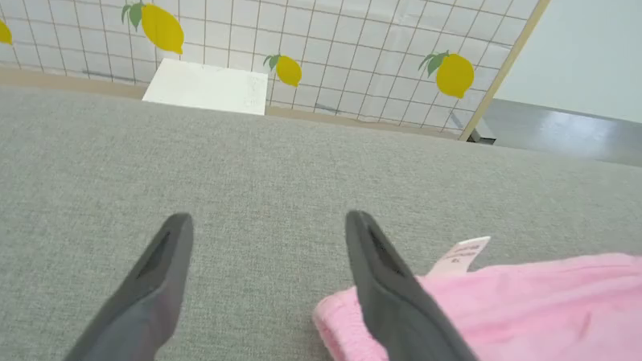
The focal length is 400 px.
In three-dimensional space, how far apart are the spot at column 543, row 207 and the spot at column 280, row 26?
58.5 centimetres
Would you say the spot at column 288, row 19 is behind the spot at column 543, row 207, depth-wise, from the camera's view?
Yes
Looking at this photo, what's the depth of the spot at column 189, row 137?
29.0 centimetres
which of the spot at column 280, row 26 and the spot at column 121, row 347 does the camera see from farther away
The spot at column 280, row 26
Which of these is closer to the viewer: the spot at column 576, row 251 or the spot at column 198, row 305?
The spot at column 198, row 305
